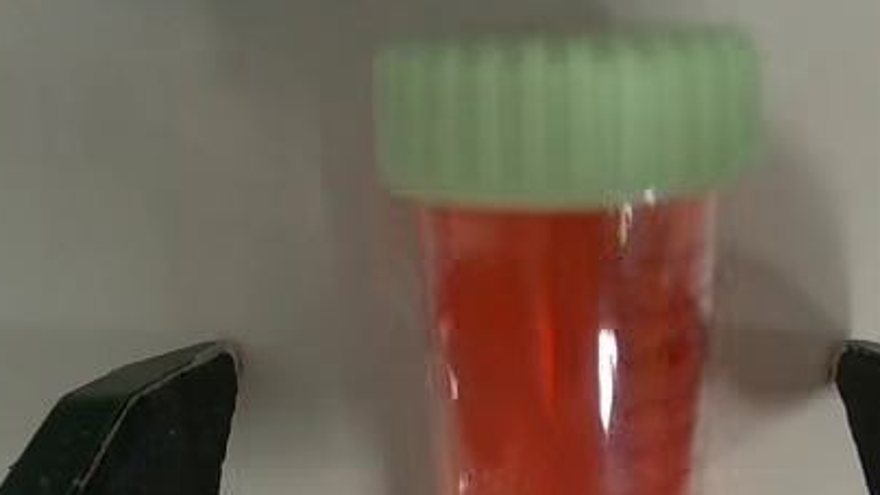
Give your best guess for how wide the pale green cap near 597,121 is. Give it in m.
~0.014 metres

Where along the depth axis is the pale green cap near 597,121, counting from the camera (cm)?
~7.3 centimetres

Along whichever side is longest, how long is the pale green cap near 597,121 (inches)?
~1.5 inches

